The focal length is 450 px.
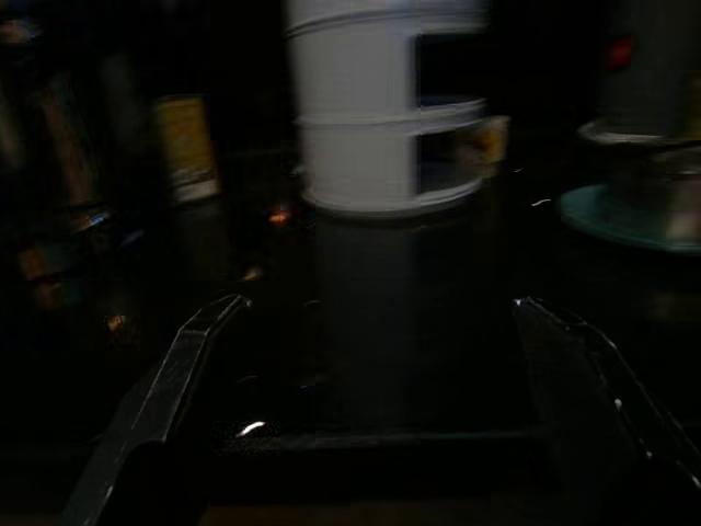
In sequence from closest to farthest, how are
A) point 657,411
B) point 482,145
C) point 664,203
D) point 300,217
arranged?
point 657,411, point 664,203, point 300,217, point 482,145

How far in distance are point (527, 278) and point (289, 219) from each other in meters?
0.29

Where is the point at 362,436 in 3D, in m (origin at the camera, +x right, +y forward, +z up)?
(0.005, 0.205, -0.082)

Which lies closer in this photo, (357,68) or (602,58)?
(357,68)

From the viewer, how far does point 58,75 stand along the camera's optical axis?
1.430 feet

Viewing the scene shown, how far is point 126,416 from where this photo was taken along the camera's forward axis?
70 millimetres

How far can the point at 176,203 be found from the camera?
61.1 centimetres

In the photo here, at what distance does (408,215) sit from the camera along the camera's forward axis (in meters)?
0.50

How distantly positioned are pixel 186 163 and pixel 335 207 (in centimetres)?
23.3

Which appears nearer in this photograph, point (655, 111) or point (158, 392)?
point (158, 392)

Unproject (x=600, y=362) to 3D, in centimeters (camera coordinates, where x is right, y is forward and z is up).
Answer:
(4.3, 7.6, -1.8)

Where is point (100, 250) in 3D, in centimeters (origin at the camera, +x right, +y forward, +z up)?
(-26.0, 45.8, 0.9)

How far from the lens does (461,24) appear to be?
46.1 centimetres

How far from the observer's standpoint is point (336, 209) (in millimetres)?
521

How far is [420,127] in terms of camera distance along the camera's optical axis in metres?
0.47

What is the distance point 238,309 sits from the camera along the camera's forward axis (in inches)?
3.80

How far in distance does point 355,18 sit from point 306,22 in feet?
0.19

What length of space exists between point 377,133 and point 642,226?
26.3 centimetres

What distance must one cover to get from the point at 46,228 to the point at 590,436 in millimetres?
525

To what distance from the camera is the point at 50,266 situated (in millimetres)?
428

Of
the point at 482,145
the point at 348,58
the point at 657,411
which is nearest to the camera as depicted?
the point at 657,411

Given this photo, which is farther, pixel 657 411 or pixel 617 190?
pixel 617 190

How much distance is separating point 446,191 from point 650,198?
20.9 centimetres
